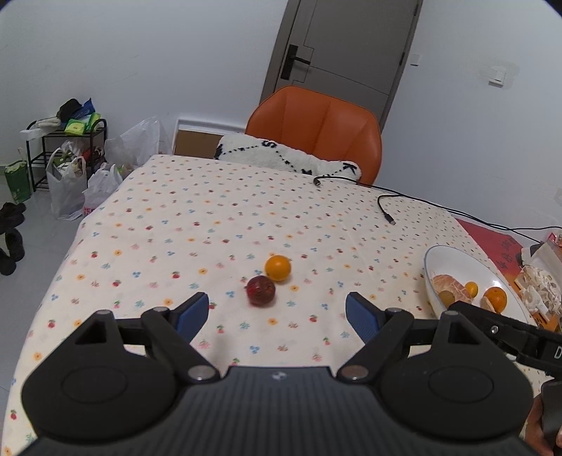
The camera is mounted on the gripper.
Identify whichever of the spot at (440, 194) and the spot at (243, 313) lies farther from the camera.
spot at (440, 194)
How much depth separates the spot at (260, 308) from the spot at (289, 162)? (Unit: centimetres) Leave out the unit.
59.3
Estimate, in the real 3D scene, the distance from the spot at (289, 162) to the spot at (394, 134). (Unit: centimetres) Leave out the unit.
113.9
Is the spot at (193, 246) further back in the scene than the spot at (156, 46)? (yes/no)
no
